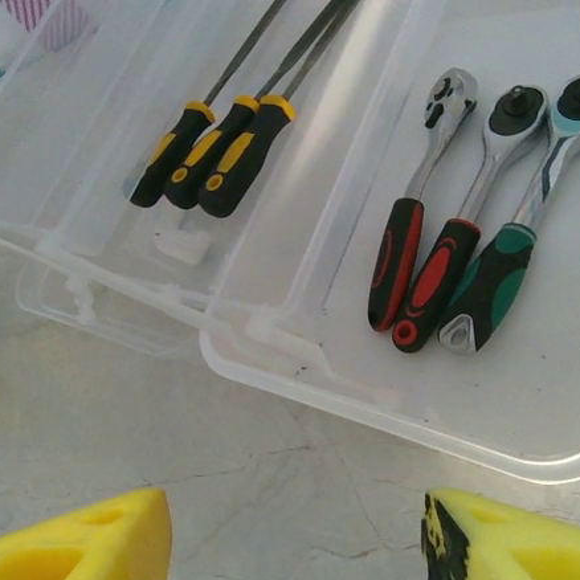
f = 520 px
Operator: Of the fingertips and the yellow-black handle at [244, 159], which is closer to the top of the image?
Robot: the yellow-black handle at [244, 159]
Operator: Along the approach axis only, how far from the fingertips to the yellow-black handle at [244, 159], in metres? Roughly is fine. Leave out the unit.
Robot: 0.16
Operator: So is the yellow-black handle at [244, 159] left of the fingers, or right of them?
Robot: left
